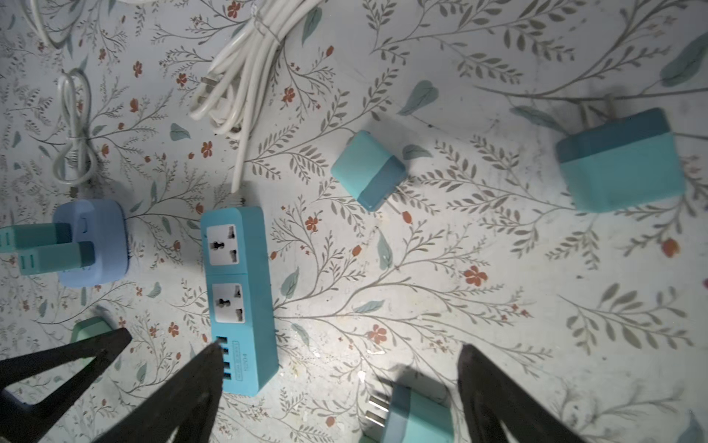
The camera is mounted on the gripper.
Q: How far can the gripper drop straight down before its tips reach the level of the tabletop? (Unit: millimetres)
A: Roughly 120 millimeters
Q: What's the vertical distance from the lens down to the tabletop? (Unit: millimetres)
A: Roughly 206 millimeters
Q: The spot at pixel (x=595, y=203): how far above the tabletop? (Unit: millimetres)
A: Roughly 24 millimeters
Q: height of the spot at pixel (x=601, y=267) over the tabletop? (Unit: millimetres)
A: Roughly 0 millimeters
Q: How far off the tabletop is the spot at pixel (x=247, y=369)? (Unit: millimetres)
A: Roughly 30 millimeters
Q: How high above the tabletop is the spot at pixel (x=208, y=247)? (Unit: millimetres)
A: Roughly 30 millimeters
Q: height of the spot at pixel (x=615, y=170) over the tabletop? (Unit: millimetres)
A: Roughly 27 millimeters
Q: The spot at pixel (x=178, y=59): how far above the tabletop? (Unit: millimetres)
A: Roughly 0 millimeters
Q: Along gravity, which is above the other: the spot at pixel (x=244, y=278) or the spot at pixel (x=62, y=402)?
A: The spot at pixel (x=62, y=402)
